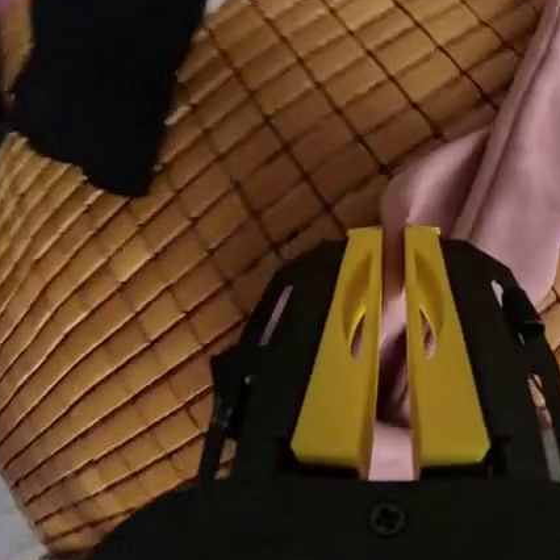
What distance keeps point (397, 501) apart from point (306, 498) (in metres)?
0.014

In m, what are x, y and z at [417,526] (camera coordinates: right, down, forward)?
(0.017, 0.037, 0.045)

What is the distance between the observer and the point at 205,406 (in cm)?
21.7

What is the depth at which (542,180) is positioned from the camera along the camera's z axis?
131 mm

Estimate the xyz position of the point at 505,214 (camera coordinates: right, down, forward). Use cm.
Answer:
(9.5, -2.7, 13.4)

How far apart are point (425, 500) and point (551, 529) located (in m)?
0.020

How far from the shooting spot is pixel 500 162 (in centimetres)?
13.4

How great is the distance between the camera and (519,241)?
13.4 cm

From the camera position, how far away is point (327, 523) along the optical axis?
49 millimetres

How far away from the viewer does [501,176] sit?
5.28 inches

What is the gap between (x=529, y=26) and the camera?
13.2 cm

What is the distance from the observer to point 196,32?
19.9cm

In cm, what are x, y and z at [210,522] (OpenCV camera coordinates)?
(-1.3, 3.8, 5.3)

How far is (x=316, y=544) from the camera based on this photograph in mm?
47
